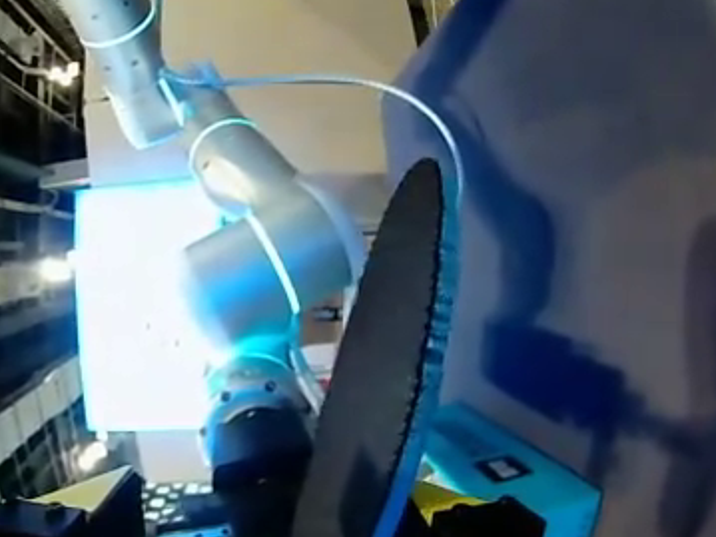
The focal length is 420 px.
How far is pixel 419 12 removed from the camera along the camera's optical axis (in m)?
2.16

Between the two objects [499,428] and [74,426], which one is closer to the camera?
[499,428]

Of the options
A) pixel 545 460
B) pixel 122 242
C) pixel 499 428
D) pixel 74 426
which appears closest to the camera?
pixel 545 460

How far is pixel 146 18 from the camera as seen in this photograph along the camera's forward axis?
386mm

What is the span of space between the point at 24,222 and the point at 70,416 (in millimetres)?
3189

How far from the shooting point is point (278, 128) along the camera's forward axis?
2.00 meters

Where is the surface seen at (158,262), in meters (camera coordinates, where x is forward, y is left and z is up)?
(1.516, 0.771, 0.034)

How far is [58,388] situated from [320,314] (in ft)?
18.22

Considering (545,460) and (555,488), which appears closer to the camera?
(555,488)

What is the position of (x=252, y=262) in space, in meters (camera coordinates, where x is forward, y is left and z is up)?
(0.341, 0.087, 0.005)

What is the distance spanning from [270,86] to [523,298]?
1.84 m

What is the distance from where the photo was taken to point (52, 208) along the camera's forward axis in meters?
5.03

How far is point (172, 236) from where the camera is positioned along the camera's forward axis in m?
1.54

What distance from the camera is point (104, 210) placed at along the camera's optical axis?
147.7cm

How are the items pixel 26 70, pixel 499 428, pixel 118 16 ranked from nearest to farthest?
pixel 118 16 → pixel 499 428 → pixel 26 70

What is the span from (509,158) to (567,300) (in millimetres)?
200

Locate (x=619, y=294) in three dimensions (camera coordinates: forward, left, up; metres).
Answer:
(0.355, -0.259, -0.016)

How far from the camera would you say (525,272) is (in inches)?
20.22

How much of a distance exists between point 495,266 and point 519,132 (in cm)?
18.8

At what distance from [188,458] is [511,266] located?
2.29 m

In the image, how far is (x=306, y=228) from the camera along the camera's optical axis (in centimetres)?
35.2

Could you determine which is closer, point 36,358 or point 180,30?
point 180,30

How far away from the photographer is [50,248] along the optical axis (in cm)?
495.6
